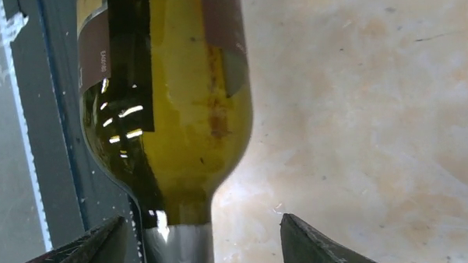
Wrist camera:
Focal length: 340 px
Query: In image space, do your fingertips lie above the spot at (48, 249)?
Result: Yes
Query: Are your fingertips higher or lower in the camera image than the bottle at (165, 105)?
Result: Lower
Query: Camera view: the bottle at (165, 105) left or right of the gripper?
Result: left
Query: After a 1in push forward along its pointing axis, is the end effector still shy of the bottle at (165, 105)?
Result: No
